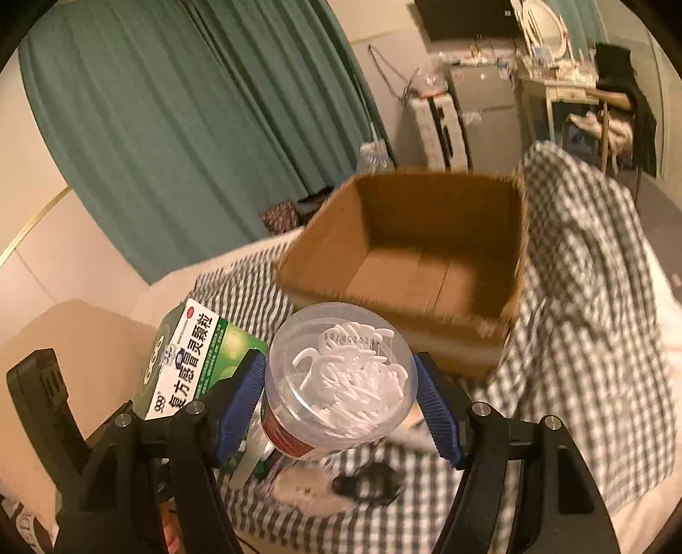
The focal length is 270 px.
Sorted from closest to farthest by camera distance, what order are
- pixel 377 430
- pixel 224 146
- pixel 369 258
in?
pixel 377 430 < pixel 369 258 < pixel 224 146

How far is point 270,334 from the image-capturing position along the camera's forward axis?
0.480 metres

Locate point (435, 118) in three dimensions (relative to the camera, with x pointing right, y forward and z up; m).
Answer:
(0.568, 1.337, 0.953)

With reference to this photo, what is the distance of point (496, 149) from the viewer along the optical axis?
1.381 m

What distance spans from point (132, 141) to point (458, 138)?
180.2 cm

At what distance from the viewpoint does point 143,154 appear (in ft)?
3.023

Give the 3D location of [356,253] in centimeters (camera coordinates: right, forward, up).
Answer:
(2.8, 47.7, 4.2)

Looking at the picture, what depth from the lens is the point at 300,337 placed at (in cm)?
10.9

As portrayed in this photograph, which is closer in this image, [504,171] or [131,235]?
[131,235]

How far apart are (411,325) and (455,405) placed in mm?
155

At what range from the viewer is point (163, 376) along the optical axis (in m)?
0.155

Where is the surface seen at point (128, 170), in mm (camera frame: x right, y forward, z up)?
(-948, 850, 489)

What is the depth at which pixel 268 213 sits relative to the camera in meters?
1.873

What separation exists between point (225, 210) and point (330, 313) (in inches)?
60.98

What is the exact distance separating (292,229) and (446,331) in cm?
174.3

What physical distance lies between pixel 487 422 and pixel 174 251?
1.333 m

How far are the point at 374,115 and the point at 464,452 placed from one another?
213.1 centimetres

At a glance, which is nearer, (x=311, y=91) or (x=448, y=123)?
(x=448, y=123)

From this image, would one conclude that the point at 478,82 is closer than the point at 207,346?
No

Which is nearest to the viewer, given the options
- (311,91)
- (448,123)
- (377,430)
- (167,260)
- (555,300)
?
(377,430)

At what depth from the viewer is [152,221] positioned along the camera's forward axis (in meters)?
0.981

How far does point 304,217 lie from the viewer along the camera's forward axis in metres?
1.944

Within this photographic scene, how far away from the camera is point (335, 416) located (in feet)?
0.295
